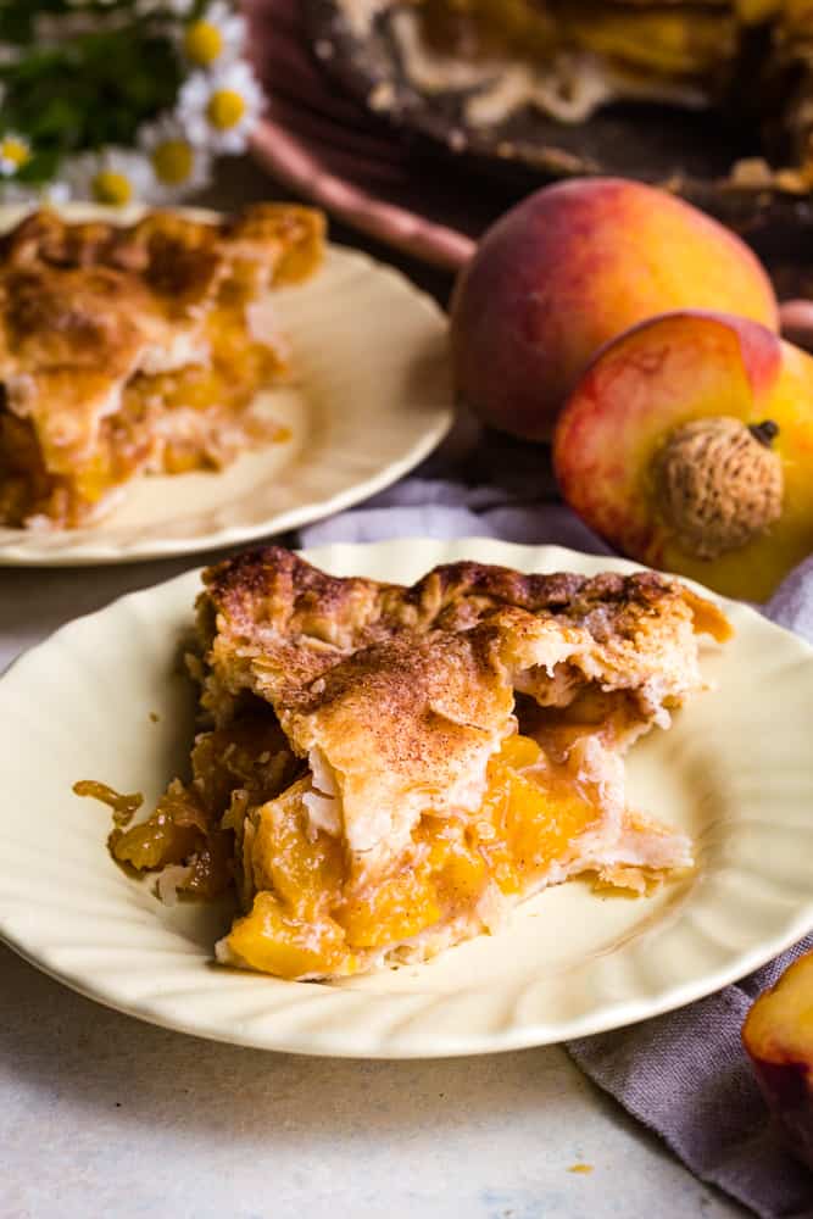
Can you tell me which is farther away, point column 801, row 990 or point column 382, row 324?
point column 382, row 324
Please estimate how far the white daisy flower seen at column 221, row 107 lies from point column 151, row 160. I need it in meters. Just the number.
0.026
What's the range from the camera to the white daisy flower seen at column 221, row 107? I need it in meters. Just the number.
0.626
Range to point column 151, row 160? I need it in meters. Just the number.
0.639
Please compute the straight-line distance between point column 801, row 990 and point column 382, row 324. I need it in meters. Just the number.
0.266
Estimate how far from the lens point column 239, row 312 is. I need it in meters. Just the number.
0.558
